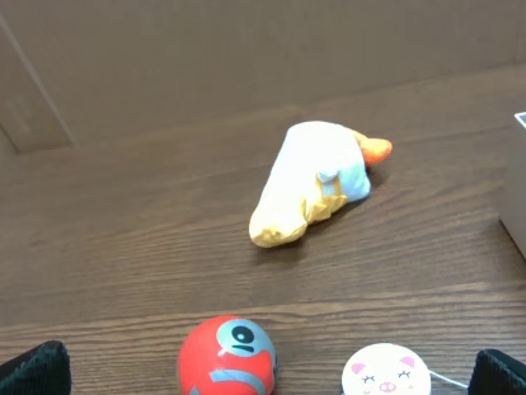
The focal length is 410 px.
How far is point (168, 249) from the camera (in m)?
0.397
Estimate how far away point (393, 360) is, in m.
0.247
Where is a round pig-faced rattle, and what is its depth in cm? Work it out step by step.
Position in the image: (386, 374)
Endpoints: (344, 393), (430, 393)
Apparent size = 430 - 344 = 86 px
True size: about 4.7 cm
Depth = focal length * true size / apparent size = 410 * 4.7 / 86 = 22.4 cm
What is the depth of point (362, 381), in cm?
24.0
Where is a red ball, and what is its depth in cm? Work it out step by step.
Position in the image: (228, 360)
Endpoints: (178, 368), (275, 368)
Apparent size = 275 - 178 = 97 px
True size: about 5.4 cm
Depth = focal length * true size / apparent size = 410 * 5.4 / 97 = 22.8 cm
